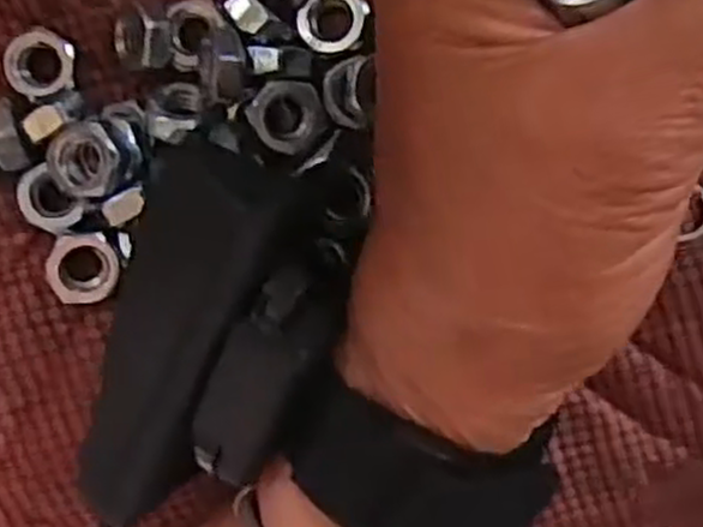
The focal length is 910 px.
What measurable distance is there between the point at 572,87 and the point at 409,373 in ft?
0.190

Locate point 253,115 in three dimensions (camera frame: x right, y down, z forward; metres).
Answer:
(-0.021, -0.033, 0.202)

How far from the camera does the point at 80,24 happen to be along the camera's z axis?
21.7cm

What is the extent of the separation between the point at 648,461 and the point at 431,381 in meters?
0.090

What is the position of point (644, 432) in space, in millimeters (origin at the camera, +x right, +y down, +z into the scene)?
(71, 41, 219)

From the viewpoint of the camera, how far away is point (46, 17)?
217 mm

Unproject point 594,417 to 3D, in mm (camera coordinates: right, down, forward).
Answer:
(59, 37, 220)

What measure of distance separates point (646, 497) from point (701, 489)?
0.014 m

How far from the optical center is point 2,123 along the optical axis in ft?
0.679

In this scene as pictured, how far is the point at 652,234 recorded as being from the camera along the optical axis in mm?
139

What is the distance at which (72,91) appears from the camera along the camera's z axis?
0.218 m

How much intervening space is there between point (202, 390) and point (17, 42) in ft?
0.327

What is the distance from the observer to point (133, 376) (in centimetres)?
17.7

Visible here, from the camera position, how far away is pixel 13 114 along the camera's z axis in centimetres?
20.8

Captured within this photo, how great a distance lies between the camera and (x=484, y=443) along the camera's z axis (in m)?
0.167

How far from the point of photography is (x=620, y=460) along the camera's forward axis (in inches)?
8.75
